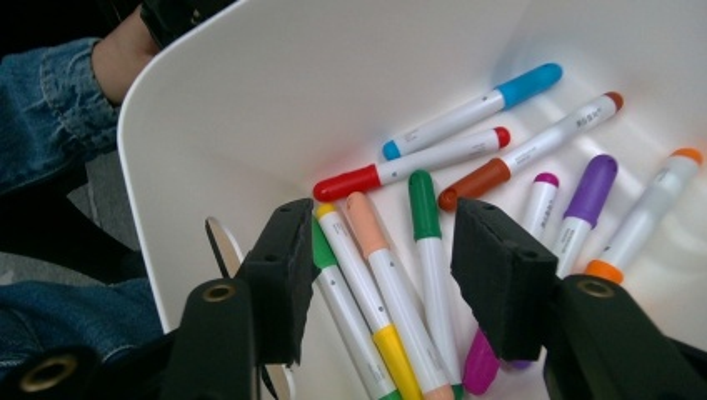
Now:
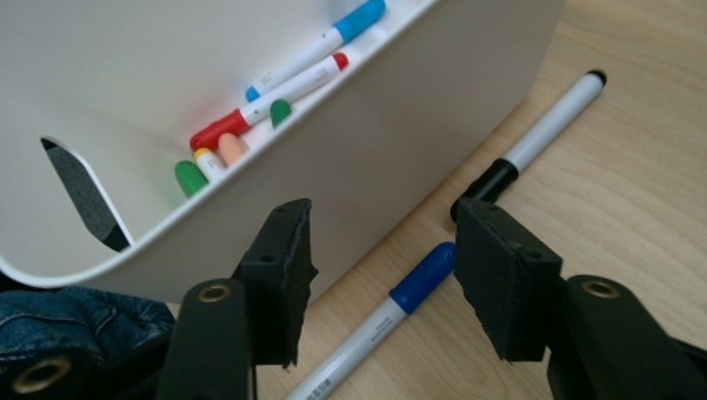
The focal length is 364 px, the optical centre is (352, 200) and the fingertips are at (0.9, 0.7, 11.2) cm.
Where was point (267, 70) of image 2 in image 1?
[413, 126]
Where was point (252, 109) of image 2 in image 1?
[390, 169]
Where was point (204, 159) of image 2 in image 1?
[329, 220]
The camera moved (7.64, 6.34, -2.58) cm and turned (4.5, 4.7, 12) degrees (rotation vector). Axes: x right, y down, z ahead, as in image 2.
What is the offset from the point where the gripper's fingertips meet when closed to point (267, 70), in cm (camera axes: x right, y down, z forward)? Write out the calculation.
Match in image 1: (413, 126)
Lens distortion: small
Corrected for the turn = (413, 126) rotated by (-4.5, -4.7, -12) degrees = (369, 148)
Disparity in x = 369 - 267 = 102 px
Pixels from centre = 369 - 352 = 17 px
Depth = (focal length × move right - pixels from centre × move ahead) / disparity = (364 × 7.64 - 17 × (-2.58)) / 102 = (2780.96 - (-43.86)) / 102 = 2824.82 / 102 = 27.7 cm
Right of the camera = (x - centre x) × depth / focal length = (267 - 352) × 27.7 / 364 = -6.5 cm
Down from the camera = (y - centre y) × depth / focal length = (70 - 200) × 27.7 / 364 = -9.9 cm
Offset = (right, down, depth) - fingertips = (-6.5, -9.9, 27.7) - (0.9, 0.7, 11.2) = (-7.4, -10.6, 16.5) cm
Between the fingers? no
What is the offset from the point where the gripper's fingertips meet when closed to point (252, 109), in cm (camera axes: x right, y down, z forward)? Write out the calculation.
Match in image 1: (390, 169)
Lens distortion: small
Corrected for the turn = (390, 169) rotated by (-4.5, -4.7, -12) degrees = (356, 193)
Disparity in x = 356 - 252 = 104 px
Pixels from centre = 356 - 352 = 4 px
Depth = (focal length × move right - pixels from centre × move ahead) / disparity = (364 × 7.64 - 4 × (-2.58)) / 104 = (2780.96 - (-10.32)) / 104 = 2791.28 / 104 = 26.8 cm
Right of the camera = (x - centre x) × depth / focal length = (252 - 352) × 26.8 / 364 = -7.4 cm
Down from the camera = (y - centre y) × depth / focal length = (109 - 200) × 26.8 / 364 = -6.7 cm
Offset = (right, down, depth) - fingertips = (-7.4, -6.7, 26.8) - (0.9, 0.7, 11.2) = (-8.3, -7.4, 15.6) cm
Between the fingers? no
